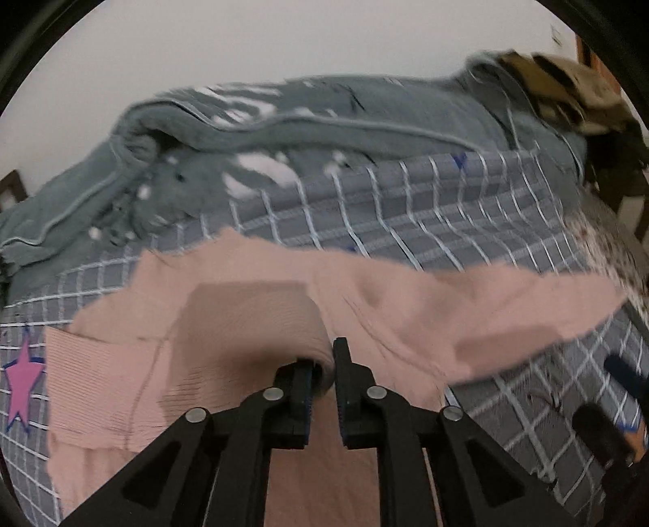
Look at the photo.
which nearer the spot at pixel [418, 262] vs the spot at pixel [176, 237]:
spot at pixel [418, 262]
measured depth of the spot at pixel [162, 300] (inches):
9
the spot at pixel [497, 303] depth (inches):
7
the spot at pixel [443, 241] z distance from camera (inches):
10
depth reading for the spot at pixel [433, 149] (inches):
11
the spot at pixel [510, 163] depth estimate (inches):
11
